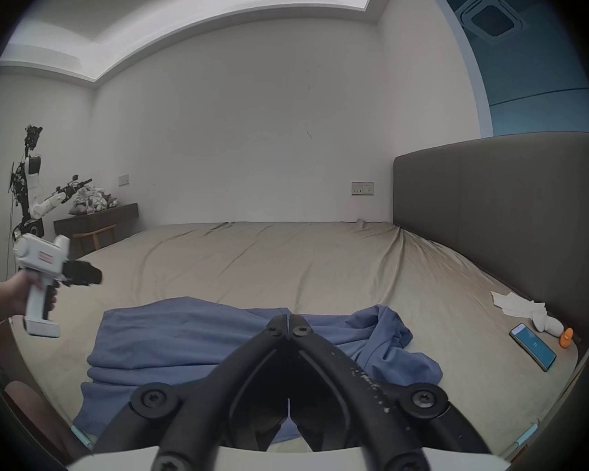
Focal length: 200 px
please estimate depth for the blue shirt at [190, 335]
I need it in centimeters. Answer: 29.3 centimeters.
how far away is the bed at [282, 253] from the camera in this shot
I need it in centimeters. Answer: 82.9 centimeters.
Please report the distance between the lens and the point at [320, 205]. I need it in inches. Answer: 55.9 inches.
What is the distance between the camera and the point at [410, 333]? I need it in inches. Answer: 12.0 inches.
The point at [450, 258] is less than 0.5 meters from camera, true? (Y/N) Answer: N.
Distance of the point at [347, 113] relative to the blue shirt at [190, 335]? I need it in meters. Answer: 1.545 meters.
